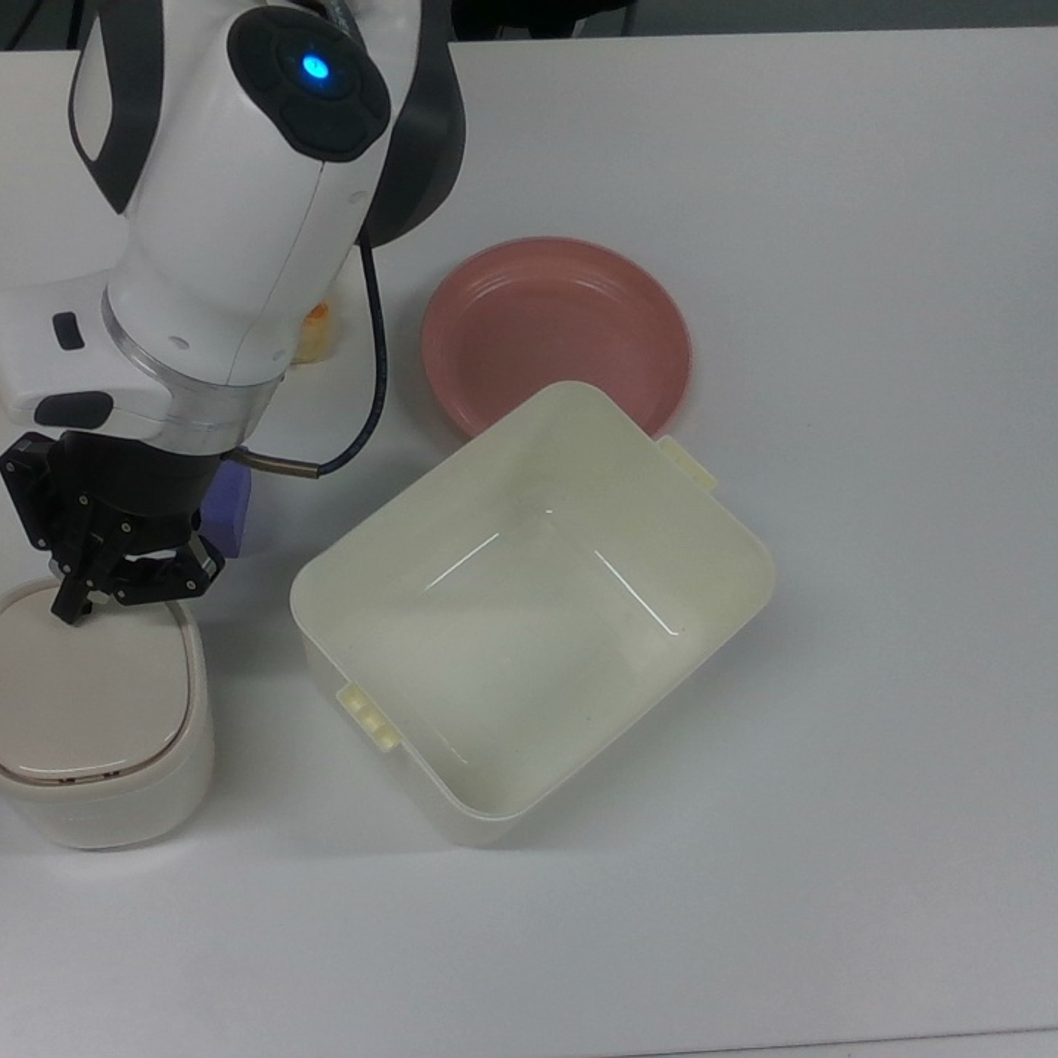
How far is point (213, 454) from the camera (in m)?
0.61
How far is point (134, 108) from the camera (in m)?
0.53
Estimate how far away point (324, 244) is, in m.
0.51
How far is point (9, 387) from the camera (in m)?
0.54
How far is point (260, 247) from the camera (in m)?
0.50
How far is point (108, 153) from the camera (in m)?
0.54
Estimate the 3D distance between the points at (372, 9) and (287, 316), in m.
0.18
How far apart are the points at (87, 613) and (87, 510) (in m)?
0.09
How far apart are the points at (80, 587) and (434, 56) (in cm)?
32.6
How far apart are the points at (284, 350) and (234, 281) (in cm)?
5.8
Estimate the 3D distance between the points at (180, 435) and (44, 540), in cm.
15.3
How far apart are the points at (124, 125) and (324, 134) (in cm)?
9.9
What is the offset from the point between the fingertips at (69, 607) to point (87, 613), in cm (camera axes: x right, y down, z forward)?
1.3, 0.2, -1.4
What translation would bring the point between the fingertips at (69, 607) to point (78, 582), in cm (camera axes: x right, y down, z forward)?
0.9, -1.5, -1.8
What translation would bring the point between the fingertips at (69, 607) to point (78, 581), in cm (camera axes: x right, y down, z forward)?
1.0, -1.6, -2.3
